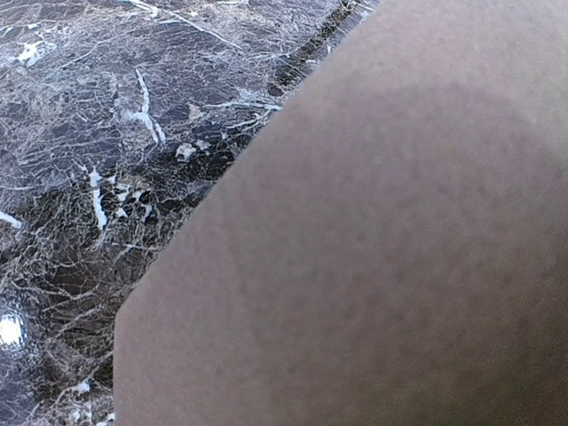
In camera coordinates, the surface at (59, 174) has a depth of 6.2 in.
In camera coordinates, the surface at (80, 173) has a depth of 6.5 in.
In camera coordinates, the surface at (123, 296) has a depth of 6.3 in.
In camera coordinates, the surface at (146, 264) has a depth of 6.8 in.
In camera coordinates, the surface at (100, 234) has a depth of 6.4 in.
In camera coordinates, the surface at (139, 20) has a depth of 8.6 in.
